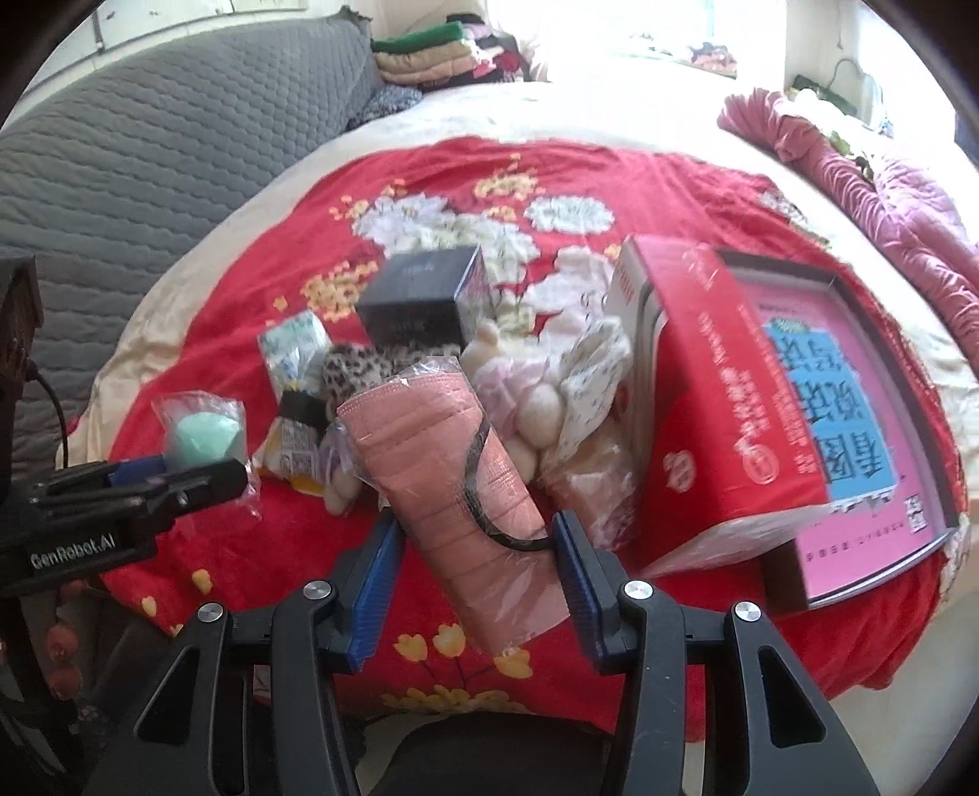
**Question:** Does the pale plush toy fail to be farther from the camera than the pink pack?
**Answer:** No.

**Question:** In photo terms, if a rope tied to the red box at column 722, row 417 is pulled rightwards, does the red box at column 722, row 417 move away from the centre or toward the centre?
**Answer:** Away from the centre.

